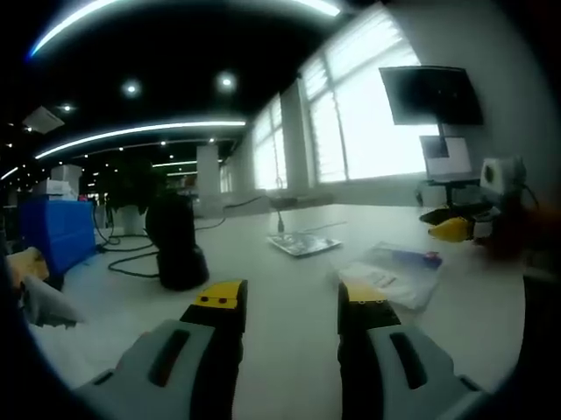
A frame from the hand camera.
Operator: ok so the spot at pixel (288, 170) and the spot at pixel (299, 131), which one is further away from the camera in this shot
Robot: spot at pixel (288, 170)
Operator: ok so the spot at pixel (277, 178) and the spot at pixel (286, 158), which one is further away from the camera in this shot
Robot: spot at pixel (277, 178)
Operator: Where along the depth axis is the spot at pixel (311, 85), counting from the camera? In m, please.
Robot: 2.17
